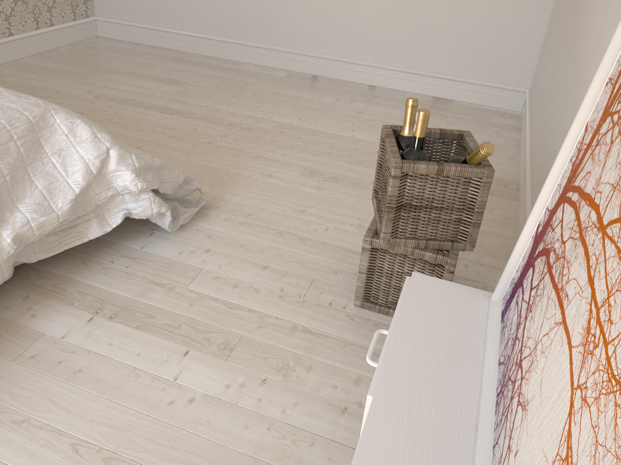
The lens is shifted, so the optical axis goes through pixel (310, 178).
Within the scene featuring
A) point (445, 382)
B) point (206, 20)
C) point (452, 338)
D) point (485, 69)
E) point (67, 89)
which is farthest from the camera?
point (206, 20)

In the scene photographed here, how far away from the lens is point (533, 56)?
3.32 meters

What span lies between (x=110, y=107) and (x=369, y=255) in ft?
6.69

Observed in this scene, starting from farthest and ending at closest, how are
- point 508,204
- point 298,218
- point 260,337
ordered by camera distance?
point 508,204
point 298,218
point 260,337

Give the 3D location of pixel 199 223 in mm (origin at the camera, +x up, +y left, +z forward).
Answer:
(-173, 428, 2056)

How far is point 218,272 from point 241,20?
8.38 feet

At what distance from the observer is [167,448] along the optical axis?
1.23m

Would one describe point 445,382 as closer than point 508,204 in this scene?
Yes

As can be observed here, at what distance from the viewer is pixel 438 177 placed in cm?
145

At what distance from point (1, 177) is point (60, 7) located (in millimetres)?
2921

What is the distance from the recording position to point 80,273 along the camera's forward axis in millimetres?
1748

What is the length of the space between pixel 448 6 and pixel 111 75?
222 cm

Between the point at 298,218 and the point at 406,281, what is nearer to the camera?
the point at 406,281

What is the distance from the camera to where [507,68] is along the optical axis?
11.1ft

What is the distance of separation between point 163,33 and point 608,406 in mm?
4166

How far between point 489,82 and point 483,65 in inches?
4.6

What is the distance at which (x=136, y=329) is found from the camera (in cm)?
155

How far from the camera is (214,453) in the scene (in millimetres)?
1227

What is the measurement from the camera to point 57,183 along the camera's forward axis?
1.63m

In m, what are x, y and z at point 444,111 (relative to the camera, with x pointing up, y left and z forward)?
(0.43, -0.85, 3.38)

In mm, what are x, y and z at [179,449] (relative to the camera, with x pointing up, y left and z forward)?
(-624, 301, 1231)

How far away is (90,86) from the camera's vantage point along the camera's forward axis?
3.30 metres
